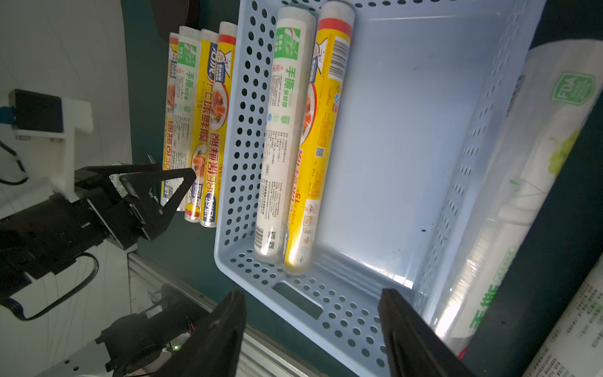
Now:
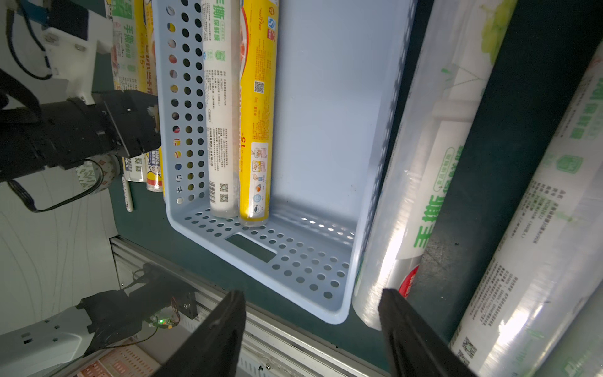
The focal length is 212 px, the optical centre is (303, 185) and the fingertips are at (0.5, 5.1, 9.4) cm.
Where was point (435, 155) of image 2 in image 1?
[498, 251]
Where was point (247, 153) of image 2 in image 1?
[301, 208]
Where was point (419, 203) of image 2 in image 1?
[477, 290]
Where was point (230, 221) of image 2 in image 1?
[272, 265]
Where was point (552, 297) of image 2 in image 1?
out of view
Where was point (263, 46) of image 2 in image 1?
[328, 118]
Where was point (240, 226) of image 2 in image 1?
[283, 273]
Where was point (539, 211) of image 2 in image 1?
[597, 317]
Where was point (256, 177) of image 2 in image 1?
[305, 230]
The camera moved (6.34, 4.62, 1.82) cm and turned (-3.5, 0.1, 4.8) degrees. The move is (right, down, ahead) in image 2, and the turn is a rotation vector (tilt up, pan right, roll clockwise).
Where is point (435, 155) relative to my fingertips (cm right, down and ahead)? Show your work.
Same point in image 1: (498, 251)
Lens distortion: small, but non-square pixels can throw off triangulation
Depth by eye ≈ 15.7 cm
Right of the camera = (x − centre x) × depth / focal length = (435 − 303) × 15.7 / 212 = 9.8 cm
Down from the camera = (y − centre y) × depth / focal length = (155 − 185) × 15.7 / 212 = -2.2 cm
Offset = (right, down, depth) − fingertips = (9.8, -2.2, 15.7) − (0.5, 5.1, 9.4) = (9.3, -7.3, 6.3) cm
Is that point where the fingertips would close? no
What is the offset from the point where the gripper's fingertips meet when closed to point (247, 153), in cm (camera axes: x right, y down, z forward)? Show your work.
Same point in image 1: (301, 208)
Lens distortion: small
Corrected for the turn = (301, 208) rotated by (3.5, -0.1, -4.8) degrees = (302, 195)
Shift in x = 302 − 247 = 55 px
Pixels from centre = 302 − 303 = -1 px
Depth = (focal length × move right − pixels from centre × move ahead) / shift = (212 × 6.34 − (-1) × 1.82) / 55 = (1344.08 − (-1.82)) / 55 = 1345.9 / 55 = 24.5 cm
Right of the camera ≈ -6.4 cm
Down from the camera ≈ -3.5 cm
Offset = (right, down, depth) − fingertips = (-6.4, -3.5, 24.5) − (0.5, 5.1, 9.4) = (-6.9, -8.6, 15.1) cm
Is that point where the fingertips would close? no
